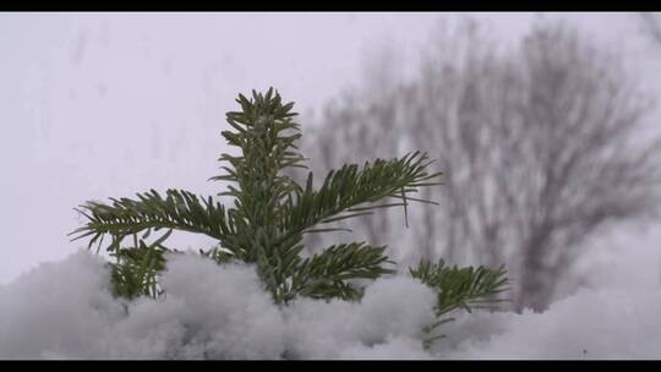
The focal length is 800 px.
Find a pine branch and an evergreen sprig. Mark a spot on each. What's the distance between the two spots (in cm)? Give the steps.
Pine branch: at (156, 217), depth ≈ 50.9 cm
Evergreen sprig: at (279, 218), depth ≈ 51.0 cm
Difference across the image ≈ 7.8 cm
Depth difference = 51.0 − 50.9 = 0.1 cm
Distance = √(difference across the image² + depth difference²) = √(7.8² + 0.1²) = 7.8 cm
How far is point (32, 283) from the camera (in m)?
0.415
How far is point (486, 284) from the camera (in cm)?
45.2
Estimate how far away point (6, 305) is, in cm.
40.2
